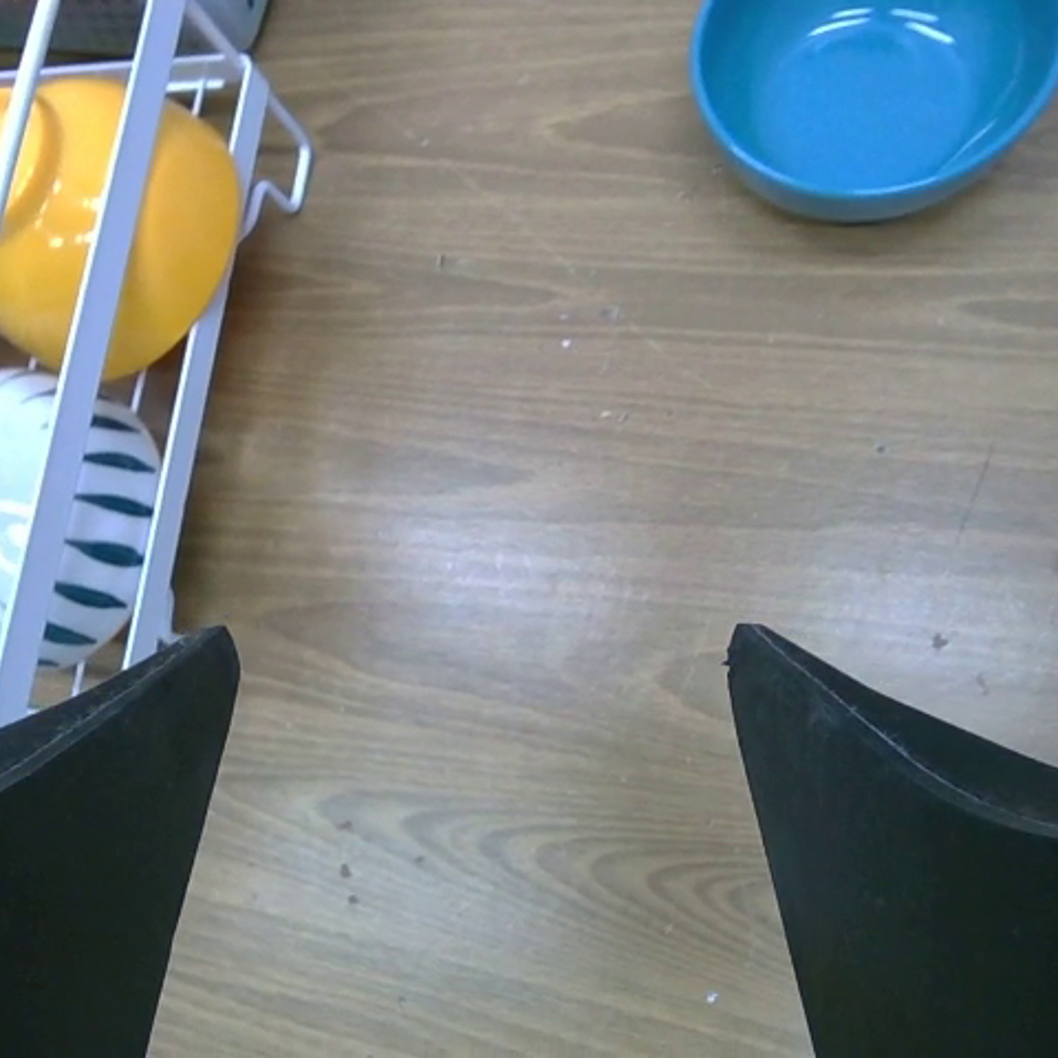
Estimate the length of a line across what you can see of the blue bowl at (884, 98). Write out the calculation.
Physical span ≈ 10.4 cm
Edge pixels: (699, 111), (1043, 111)
Span in the image = 1043 - 699 = 344 px
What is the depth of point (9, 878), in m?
0.08
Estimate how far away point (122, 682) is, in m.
0.12
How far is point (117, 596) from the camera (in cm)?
29.7
